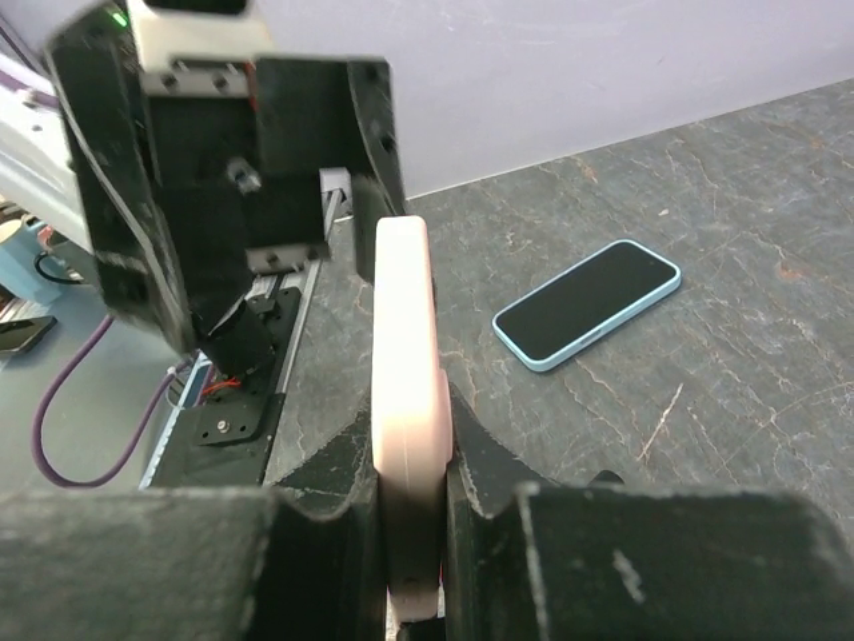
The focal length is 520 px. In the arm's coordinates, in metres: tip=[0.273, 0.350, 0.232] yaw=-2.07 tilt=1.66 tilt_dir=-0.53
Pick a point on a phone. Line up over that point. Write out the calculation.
Phone: at (623, 279)
Spot straight below the gripper: (528, 623)
Offset right in the picture ≈ 0.120 m
Offset up in the picture ≈ 0.245 m
Picture right, in the arm's axes = (cos(yaw), sin(yaw)) = (cos(-2.07), sin(-2.07)) = (-0.479, -0.878)
Picture up, in the arm's axes = (-sin(yaw), cos(yaw)) = (0.878, -0.479)
Move = offset right * picture right + offset up * picture up = 0.120 * (-0.479, -0.878) + 0.245 * (0.878, -0.479) = (0.158, -0.223) m
New position = tip + move = (0.273, 0.350) + (0.158, -0.223) = (0.431, 0.127) m
Distance to move = sqrt(0.158^2 + (-0.223)^2) = 0.273 m
Lined up before the move (within 0.02 m)? 0.273 >= 0.02, so no
